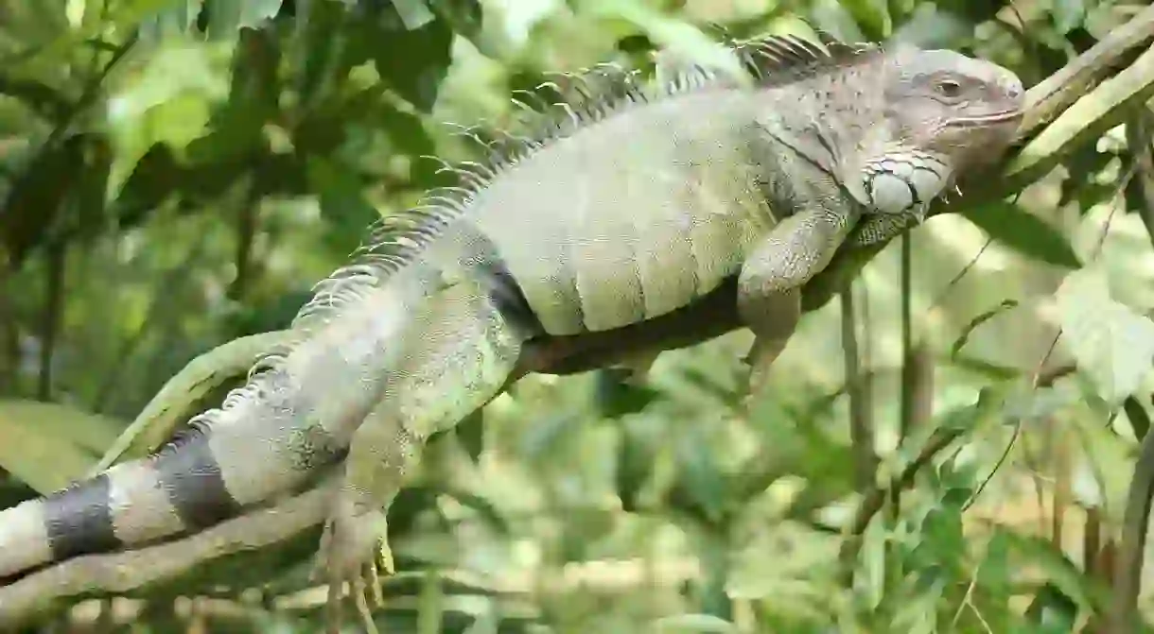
Say how far the sunlit leaf @ 1022,231 is from the green leaf @ 166,103.
Approx. 0.530 meters

How wide do my fingers need to spread to hold the sunlit leaf @ 1022,231?
Approx. 0.025 meters

What is the distance between the camera and the green leaf @ 166,103?
Approx. 0.909 meters

Need to know how long the green leaf @ 166,103 is before moving on.
Approx. 0.106 meters

